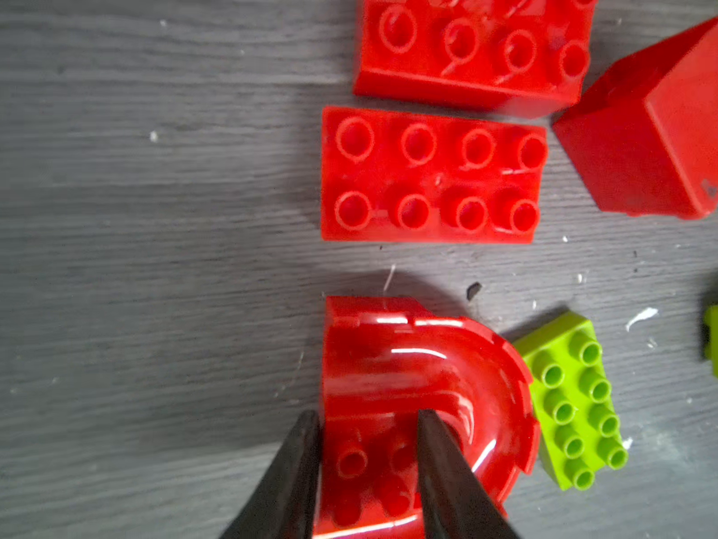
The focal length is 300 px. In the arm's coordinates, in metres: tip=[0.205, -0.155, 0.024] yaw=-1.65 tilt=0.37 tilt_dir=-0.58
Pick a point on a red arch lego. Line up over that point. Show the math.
Red arch lego: at (418, 368)
Where the gripper would land: (363, 431)
Gap right in the image ≈ 0.018 m
Gap up in the image ≈ 0.018 m
Image right, in the arm's axes = (cos(yaw), sin(yaw)) = (cos(-1.65), sin(-1.65)) = (-0.079, -0.997)
Image up, in the arm's axes = (-sin(yaw), cos(yaw)) = (0.997, -0.079)
Move = gap right × image right + gap up × image up = 0.018 × (-0.079, -0.997) + 0.018 × (0.997, -0.079) = (0.017, -0.019) m
Target = tip + move = (0.205, -0.155) + (0.017, -0.019) = (0.222, -0.174) m
Distance to move = √(0.017² + (-0.019)²) = 0.025 m
Lined up before moving (within 0.02 m)? 0.025 ≥ 0.02, so no
